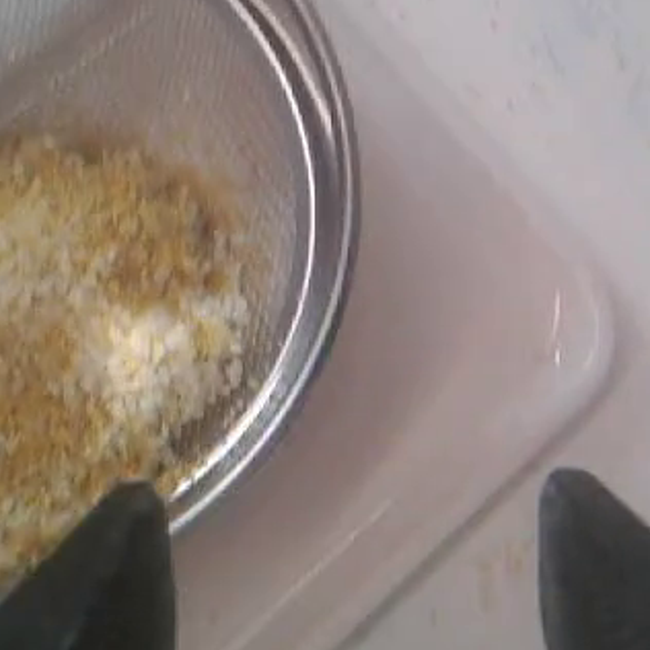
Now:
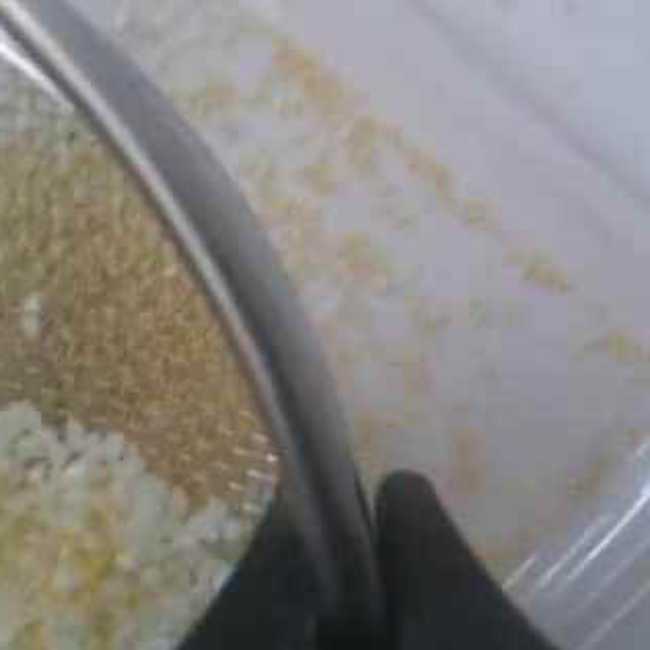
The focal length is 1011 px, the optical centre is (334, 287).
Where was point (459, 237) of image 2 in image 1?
[425, 214]
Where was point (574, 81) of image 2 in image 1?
[498, 141]
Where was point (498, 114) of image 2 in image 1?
[455, 150]
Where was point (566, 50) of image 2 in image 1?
[495, 124]
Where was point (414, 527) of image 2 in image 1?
on the gripper
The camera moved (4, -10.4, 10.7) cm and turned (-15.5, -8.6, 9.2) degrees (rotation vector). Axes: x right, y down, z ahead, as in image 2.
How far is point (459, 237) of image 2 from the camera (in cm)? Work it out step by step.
In image 1: (425, 214)
Lens distortion: small
Without the rotation = (425, 214) rotated by (15.5, 8.6, -9.2) degrees = (555, -107)
Parallax in y = -107 - 237 = -344 px
Pixels from centre = -107 - 287 = -394 px
Depth = (focal length × move down - pixels from centre × move ahead) / parallax = (1011 × (-10.4) - (-394) × 10.7) / (-344) = (-10514.4 - (-4215.8)) / (-344) = -6298.6 / (-344) = 18.3 cm
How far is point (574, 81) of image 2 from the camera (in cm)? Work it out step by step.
In image 1: (498, 141)
Lens distortion: small
Without the rotation = (498, 141) rotated by (15.5, 8.6, -9.2) degrees = (628, -210)
Parallax in y = -210 - 81 = -291 px
Pixels from centre = -210 - 287 = -497 px
Depth = (focal length × move down - pixels from centre × move ahead) / parallax = (1011 × (-10.4) - (-497) × 10.7) / (-291) = (-10514.4 - (-5317.9)) / (-291) = -5196.5 / (-291) = 17.9 cm
